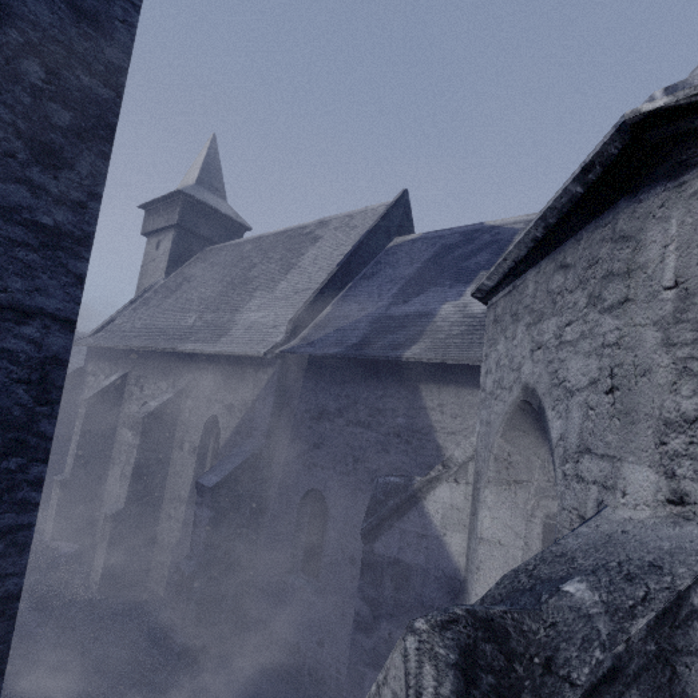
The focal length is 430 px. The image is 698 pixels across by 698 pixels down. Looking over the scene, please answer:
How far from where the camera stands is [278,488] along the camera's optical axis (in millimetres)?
10317

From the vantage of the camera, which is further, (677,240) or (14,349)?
(14,349)

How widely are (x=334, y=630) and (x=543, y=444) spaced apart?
733 centimetres

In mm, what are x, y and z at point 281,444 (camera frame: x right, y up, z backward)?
(-1683, -2414, -10572)

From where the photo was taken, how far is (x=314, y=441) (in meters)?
9.86

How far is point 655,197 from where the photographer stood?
2.23 m

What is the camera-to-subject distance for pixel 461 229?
12658 mm

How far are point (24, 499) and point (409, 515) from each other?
3.53 m

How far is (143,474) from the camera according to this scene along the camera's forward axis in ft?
41.0

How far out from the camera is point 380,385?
8.98 metres

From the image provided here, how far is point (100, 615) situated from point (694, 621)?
12529 mm

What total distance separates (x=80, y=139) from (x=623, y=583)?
4.95m

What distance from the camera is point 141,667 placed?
8.47 metres

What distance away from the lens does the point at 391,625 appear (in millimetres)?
4291

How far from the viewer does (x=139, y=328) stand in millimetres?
17238

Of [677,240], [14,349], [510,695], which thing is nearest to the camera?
[510,695]

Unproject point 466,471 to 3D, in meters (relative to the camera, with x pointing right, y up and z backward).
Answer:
(1.19, -1.25, -4.25)

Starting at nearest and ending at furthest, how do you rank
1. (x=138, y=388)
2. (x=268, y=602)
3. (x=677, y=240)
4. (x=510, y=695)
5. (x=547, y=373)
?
(x=510, y=695) < (x=677, y=240) < (x=547, y=373) < (x=268, y=602) < (x=138, y=388)

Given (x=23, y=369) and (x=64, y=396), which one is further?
(x=64, y=396)

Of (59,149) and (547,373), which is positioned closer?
(547,373)

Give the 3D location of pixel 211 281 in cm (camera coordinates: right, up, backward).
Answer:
(-559, 270, -1772)

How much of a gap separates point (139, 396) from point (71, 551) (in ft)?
18.3

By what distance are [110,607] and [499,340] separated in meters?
12.0
